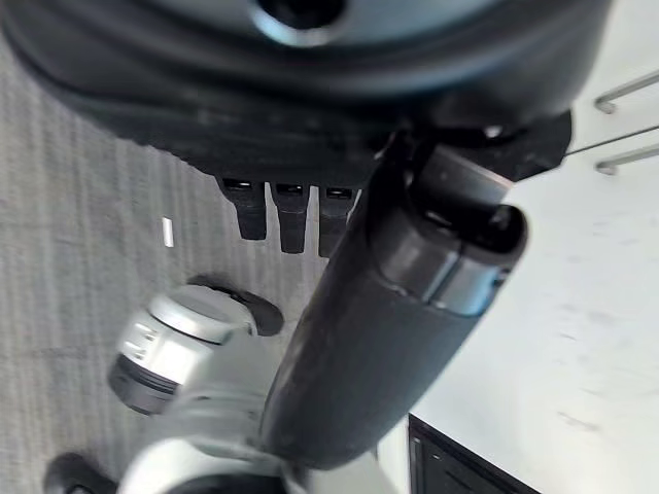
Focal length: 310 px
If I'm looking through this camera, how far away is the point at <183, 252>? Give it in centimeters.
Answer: 56.9 cm
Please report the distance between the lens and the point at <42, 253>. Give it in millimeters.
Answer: 495 mm
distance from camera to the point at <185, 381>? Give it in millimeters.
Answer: 208 mm
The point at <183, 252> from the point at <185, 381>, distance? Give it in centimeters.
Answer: 41.7 cm
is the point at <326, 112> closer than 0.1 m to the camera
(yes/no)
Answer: Yes
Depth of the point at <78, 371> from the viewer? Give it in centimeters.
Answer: 51.2 cm
